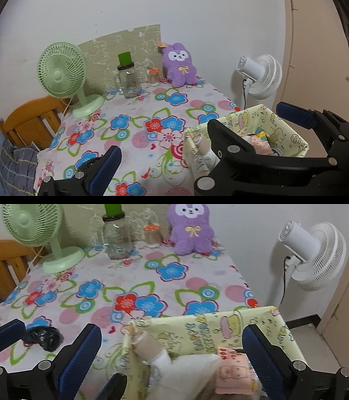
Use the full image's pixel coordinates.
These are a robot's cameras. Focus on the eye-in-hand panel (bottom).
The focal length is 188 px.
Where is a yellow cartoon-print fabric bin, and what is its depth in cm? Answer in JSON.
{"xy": [203, 331], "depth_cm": 22.6}
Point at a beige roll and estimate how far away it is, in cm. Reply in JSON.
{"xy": [148, 347], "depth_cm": 20.2}
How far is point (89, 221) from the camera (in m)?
0.64
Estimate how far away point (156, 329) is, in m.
0.22
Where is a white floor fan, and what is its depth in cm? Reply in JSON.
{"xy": [313, 255], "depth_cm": 53.5}
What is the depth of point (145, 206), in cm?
62.7
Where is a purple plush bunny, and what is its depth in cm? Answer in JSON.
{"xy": [191, 223], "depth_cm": 54.2}
